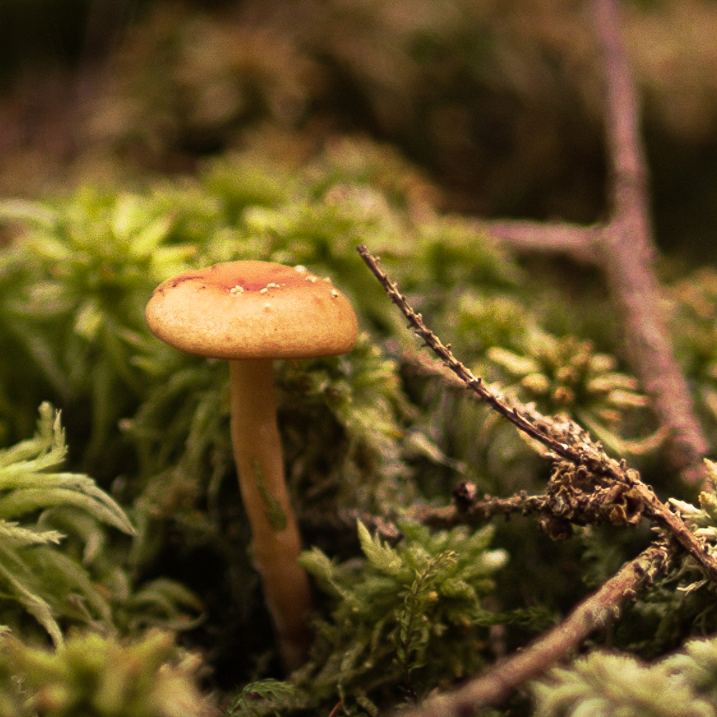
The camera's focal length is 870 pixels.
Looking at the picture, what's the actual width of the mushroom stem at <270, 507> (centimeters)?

0.7 cm

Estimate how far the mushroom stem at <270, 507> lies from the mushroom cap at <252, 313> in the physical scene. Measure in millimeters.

37 mm

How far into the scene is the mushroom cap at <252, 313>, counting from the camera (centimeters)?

11.4 cm

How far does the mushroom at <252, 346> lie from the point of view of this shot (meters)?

0.112 m

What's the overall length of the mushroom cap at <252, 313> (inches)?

1.1 in

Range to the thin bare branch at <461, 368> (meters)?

0.117 m

